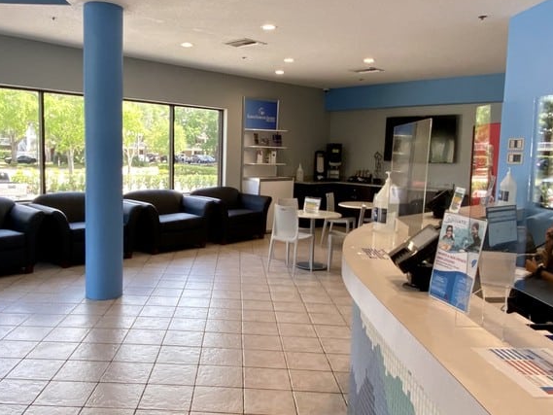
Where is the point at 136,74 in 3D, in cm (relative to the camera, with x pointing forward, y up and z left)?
(739, 203, 218)

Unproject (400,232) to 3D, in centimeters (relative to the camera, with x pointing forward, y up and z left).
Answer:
(302, -15, -70)

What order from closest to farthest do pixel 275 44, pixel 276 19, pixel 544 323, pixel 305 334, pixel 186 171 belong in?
1. pixel 544 323
2. pixel 305 334
3. pixel 276 19
4. pixel 275 44
5. pixel 186 171

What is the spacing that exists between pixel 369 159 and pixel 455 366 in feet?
30.7

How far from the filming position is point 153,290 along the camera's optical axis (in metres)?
5.23

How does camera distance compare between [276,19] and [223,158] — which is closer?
[276,19]

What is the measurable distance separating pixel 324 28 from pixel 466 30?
148cm

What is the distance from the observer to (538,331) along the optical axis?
1.77 m

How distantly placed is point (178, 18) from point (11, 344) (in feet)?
11.5

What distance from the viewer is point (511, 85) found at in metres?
4.98

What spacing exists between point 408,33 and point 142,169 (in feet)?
14.7

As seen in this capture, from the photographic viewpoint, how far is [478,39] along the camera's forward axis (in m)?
5.94

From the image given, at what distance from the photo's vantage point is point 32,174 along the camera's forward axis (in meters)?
6.44

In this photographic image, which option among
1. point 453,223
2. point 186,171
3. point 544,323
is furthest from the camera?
point 186,171

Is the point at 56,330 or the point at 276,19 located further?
the point at 276,19

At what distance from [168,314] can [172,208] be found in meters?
3.56

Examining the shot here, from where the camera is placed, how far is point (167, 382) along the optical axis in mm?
3166

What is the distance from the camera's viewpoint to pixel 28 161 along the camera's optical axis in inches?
252

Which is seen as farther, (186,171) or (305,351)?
(186,171)

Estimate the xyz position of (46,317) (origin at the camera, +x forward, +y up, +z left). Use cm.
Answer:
(419, -98, 207)

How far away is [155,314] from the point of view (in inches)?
175

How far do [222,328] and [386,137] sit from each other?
698 cm

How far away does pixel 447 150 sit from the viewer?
9.28 metres
